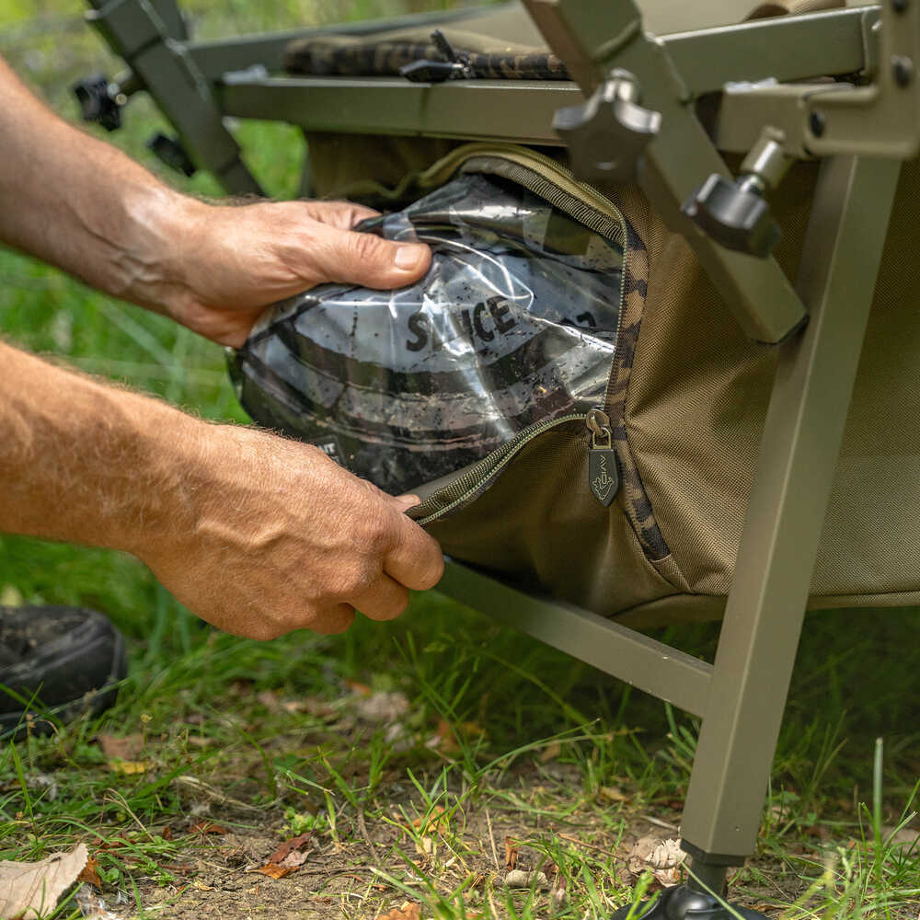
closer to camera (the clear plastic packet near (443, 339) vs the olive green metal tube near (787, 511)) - the olive green metal tube
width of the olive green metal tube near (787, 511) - 1.1 inches
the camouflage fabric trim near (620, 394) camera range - 27.2 inches
